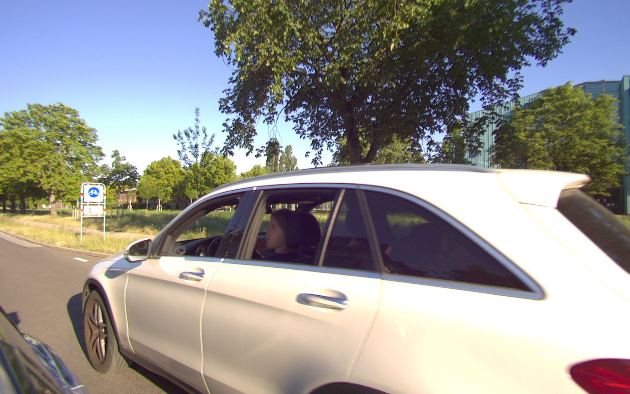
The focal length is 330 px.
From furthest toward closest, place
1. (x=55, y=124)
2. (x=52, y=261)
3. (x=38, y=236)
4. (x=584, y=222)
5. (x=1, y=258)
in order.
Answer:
(x=55, y=124)
(x=38, y=236)
(x=1, y=258)
(x=52, y=261)
(x=584, y=222)

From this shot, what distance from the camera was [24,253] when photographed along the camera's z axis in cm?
1005

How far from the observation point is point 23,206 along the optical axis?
1947 inches

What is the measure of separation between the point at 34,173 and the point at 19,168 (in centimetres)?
497

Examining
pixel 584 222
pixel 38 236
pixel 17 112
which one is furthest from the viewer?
pixel 17 112

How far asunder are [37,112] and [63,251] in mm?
33188

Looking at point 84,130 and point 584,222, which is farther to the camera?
point 84,130

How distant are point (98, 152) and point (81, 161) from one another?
8.23 feet

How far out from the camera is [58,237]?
13394 mm

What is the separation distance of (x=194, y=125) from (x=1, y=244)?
28.9 ft

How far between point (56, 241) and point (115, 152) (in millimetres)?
14318

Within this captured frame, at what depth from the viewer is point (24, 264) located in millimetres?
8107

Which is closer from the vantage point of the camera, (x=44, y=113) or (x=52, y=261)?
(x=52, y=261)

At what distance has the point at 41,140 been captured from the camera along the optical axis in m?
34.1

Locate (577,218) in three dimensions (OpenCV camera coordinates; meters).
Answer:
(1.56, 0.13, 1.91)

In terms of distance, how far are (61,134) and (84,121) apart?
2.89 metres

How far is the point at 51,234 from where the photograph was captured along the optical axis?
15.4 metres

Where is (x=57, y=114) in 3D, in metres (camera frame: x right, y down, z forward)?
(-27.21, -8.50, 35.20)

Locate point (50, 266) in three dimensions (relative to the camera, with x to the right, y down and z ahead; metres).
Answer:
(-6.15, 1.61, 7.73)

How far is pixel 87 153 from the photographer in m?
38.0

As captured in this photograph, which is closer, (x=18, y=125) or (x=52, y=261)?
(x=52, y=261)

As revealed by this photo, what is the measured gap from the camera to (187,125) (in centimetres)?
1646

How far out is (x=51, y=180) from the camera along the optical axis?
109 ft
